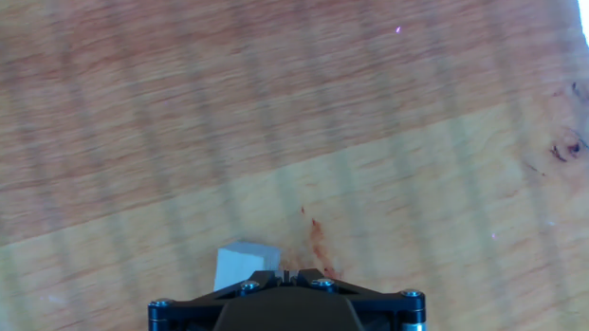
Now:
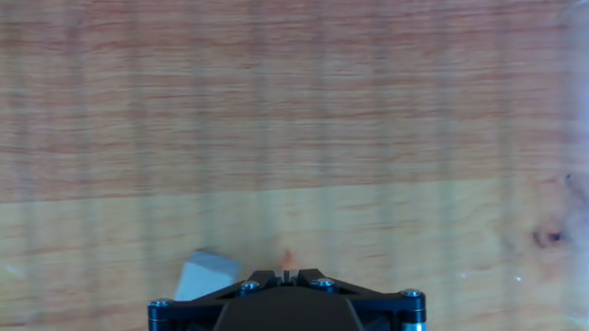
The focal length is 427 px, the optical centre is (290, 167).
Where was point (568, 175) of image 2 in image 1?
[574, 84]
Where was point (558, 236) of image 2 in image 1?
[577, 147]
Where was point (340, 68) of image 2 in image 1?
[327, 32]
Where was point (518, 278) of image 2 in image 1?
[546, 197]
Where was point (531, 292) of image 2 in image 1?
[565, 208]
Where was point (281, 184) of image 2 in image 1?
[294, 157]
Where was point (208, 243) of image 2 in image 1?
[237, 230]
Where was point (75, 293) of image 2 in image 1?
[120, 308]
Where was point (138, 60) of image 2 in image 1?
[131, 69]
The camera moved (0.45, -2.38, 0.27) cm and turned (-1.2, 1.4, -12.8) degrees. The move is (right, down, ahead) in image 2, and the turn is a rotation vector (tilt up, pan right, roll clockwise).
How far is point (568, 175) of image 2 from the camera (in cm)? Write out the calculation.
In image 1: (574, 84)
Lens distortion: small
Corrected for the turn = (574, 84) rotated by (1.2, -1.4, 12.8) degrees = (572, 139)
Shift in y = 139 - 175 = -36 px
Pixels from centre = 139 - 167 = -28 px
Depth = (focal length * move down - pixels from centre * move ahead) / shift = (427 * (-2.38) - (-28) * 0.27) / (-36) = (-1016.26 - (-7.56)) / (-36) = -1008.7 / (-36) = 28.0 cm
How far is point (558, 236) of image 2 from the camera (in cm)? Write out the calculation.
In image 1: (577, 147)
Lens distortion: small
Corrected for the turn = (577, 147) rotated by (1.2, -1.4, 12.8) degrees = (560, 200)
Shift in y = 200 - 236 = -36 px
Pixels from centre = 200 - 167 = 33 px
Depth = (focal length * move down - pixels from centre * move ahead) / shift = (427 * (-2.38) - 33 * 0.27) / (-36) = (-1016.26 - 8.91) / (-36) = -1025.17 / (-36) = 28.5 cm
